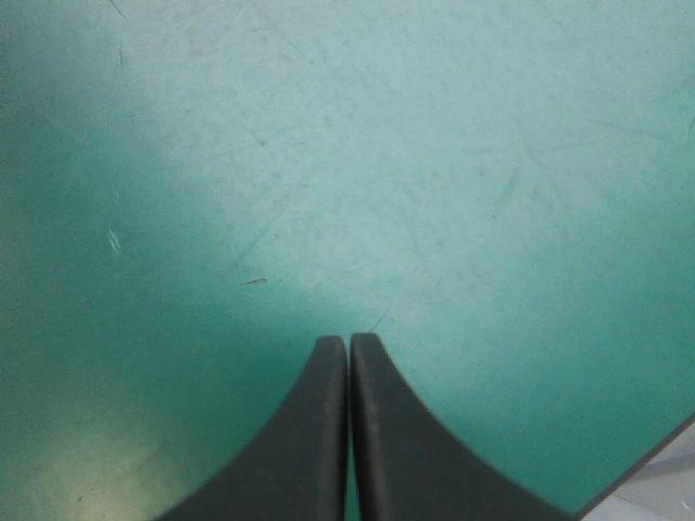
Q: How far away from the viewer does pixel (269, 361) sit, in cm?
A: 18.4 centimeters
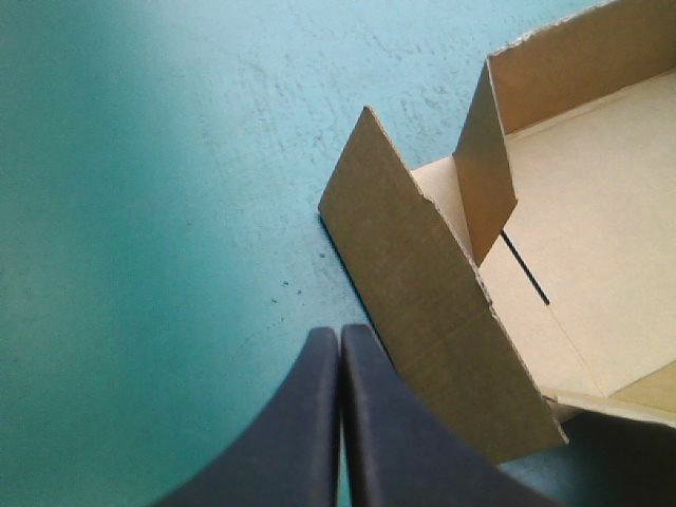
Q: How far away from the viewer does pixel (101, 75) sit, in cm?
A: 40.4 centimeters
